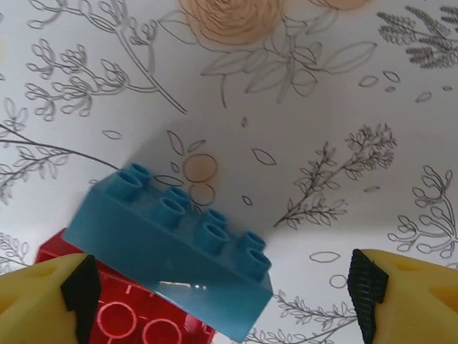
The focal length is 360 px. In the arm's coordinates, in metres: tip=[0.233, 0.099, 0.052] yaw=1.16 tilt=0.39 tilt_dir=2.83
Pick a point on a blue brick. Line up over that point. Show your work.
Blue brick: at (176, 232)
Spot straight below the gripper: (225, 245)
Error right in the image ≈ -0.015 m
Error up in the image ≈ 0.004 m
Image right, in the arm's axes = (cos(yaw), sin(yaw)) = (cos(1.16), sin(1.16)) = (0.399, 0.917)
Image up, in the arm's axes = (-sin(yaw), cos(yaw)) = (-0.917, 0.399)
Move = error right × image right + error up × image up = -0.015 × (0.399, 0.917) + 0.004 × (-0.917, 0.399) = (-0.010, -0.012) m
Target = tip + move = (0.233, 0.099) + (-0.010, -0.012) = (0.223, 0.087) m
Length of the move = √((-0.010)² + (-0.012)²) = 0.016 m
Lined up already (within 0.02 m)? 0.016 < 0.02, so yes
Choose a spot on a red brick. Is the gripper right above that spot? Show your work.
Red brick: at (136, 315)
Spot straight below the gripper: (225, 245)
Error right in the image ≈ -0.030 m
Error up in the image ≈ -0.026 m
Image right, in the arm's axes = (cos(yaw), sin(yaw)) = (cos(1.16), sin(1.16)) = (0.399, 0.917)
Image up, in the arm's axes = (-sin(yaw), cos(yaw)) = (-0.917, 0.399)
Move = error right × image right + error up × image up = -0.030 × (0.399, 0.917) + (-0.026) × (-0.917, 0.399) = (0.012, -0.038) m
Target = tip + move = (0.233, 0.099) + (0.012, -0.038) = (0.245, 0.061) m
Length of the move = √(0.012² + (-0.038)²) = 0.040 m
Lined up (within 0.02 m)? 0.040 ≥ 0.02, so no
